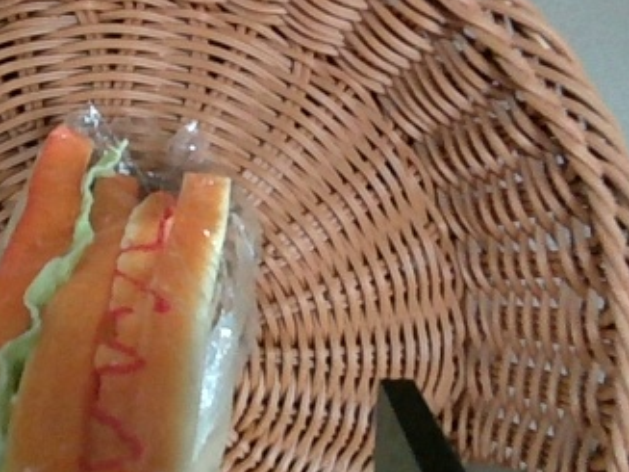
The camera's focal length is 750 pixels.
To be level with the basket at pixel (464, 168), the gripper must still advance 6.1 cm.
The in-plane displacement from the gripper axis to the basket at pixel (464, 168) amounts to 8.4 cm to the right and 3.9 cm up.
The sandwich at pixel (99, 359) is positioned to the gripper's left.
